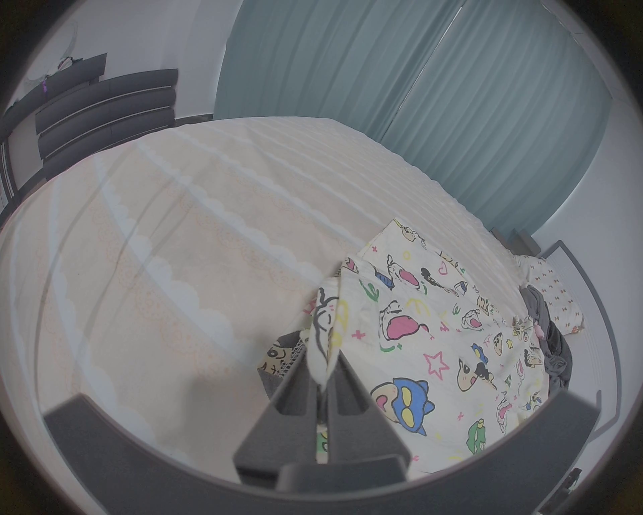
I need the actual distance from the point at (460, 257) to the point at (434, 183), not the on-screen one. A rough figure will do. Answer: 29 in
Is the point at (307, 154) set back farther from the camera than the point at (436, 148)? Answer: no
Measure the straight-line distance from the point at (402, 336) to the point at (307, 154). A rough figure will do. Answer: 14 in
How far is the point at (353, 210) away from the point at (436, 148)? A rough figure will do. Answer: 50 in
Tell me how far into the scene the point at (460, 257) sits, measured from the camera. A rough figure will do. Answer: 12 in
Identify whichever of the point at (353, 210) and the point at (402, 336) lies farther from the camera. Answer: the point at (353, 210)
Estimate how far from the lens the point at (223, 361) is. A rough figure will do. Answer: 3 in
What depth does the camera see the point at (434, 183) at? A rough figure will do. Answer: 33 in
